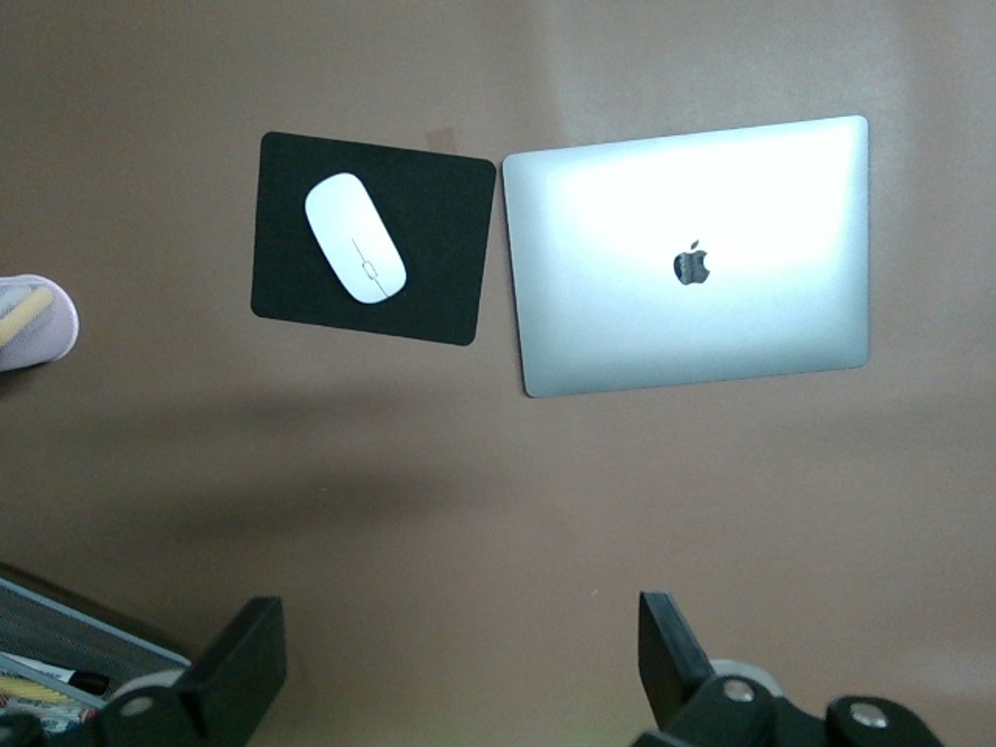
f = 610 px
Figure out whether the laptop at x=682, y=257 lies left or right of the hand.

Right

For the hand to aim right at the laptop at x=682, y=257, up or down according to its camera?

Up

how far forward along the approach axis is the laptop at x=682, y=257 relative to the finger tips
A rough figure will do.

Around 37 centimetres

